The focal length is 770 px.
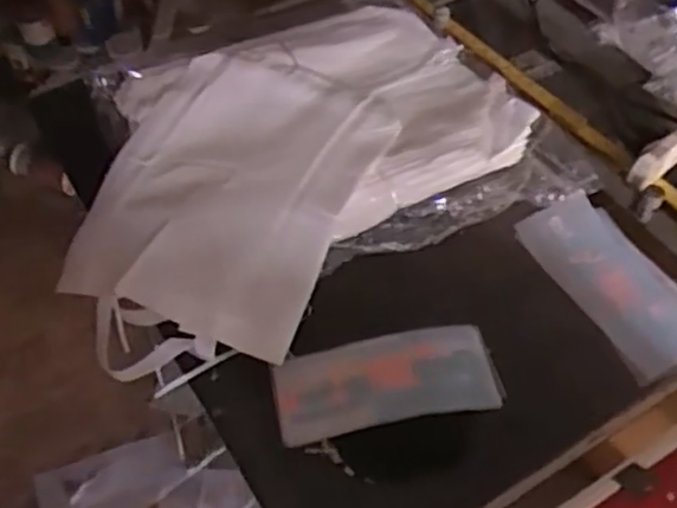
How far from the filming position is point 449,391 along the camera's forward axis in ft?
2.77

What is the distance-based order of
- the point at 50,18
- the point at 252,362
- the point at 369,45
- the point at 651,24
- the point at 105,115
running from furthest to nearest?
the point at 50,18 → the point at 651,24 → the point at 369,45 → the point at 105,115 → the point at 252,362

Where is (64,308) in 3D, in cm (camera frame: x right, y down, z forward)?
(-59.7, 11.9, 169.3)

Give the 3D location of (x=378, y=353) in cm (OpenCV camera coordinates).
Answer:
(4.5, 11.2, 87.1)

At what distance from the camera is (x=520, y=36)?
4.136 ft

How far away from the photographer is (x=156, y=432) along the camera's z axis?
1643mm

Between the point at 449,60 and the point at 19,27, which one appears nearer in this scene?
the point at 449,60

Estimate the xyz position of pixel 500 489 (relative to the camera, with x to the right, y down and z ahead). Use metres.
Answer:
(0.165, 0.240, 0.788)

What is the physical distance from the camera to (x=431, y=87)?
1095 millimetres

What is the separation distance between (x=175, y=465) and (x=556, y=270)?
3.263 feet

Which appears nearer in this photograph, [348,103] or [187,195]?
[187,195]

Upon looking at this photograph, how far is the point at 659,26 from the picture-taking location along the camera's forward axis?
1258 mm

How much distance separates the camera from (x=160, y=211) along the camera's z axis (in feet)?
3.00

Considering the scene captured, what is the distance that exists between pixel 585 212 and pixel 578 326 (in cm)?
16.9

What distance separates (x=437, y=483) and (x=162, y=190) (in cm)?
46.5

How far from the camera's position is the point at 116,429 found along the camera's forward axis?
1.64m

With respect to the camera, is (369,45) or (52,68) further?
(52,68)

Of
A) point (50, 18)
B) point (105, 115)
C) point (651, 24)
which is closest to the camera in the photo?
point (105, 115)

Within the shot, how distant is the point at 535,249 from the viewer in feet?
3.20

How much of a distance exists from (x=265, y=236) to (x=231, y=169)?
0.10 m

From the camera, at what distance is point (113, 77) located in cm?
102.7

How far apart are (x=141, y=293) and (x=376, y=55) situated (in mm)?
509

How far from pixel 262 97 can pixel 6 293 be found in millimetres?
1013
